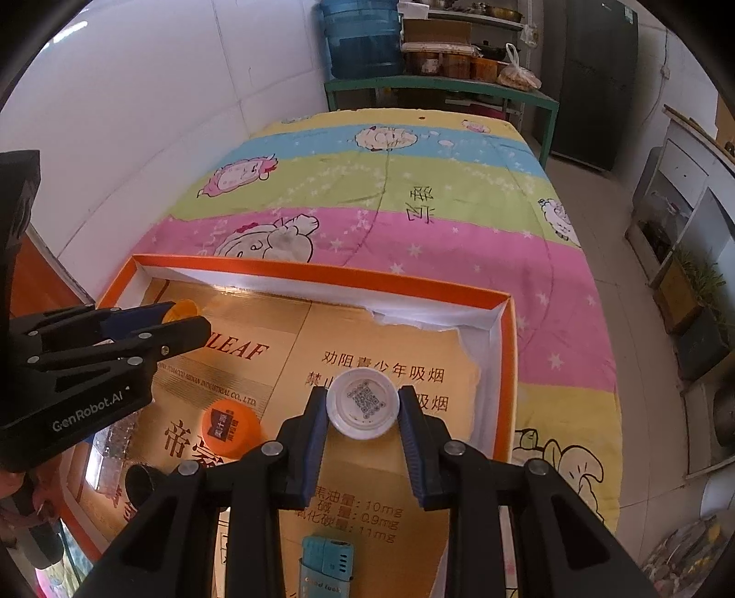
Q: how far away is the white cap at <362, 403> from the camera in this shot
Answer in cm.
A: 11.6
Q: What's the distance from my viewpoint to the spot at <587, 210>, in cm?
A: 103.3
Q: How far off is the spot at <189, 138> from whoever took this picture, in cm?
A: 31.7
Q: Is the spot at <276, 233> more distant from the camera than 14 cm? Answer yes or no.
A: yes
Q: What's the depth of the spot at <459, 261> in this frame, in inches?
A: 7.3
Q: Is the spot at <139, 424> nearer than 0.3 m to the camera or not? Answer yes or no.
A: yes
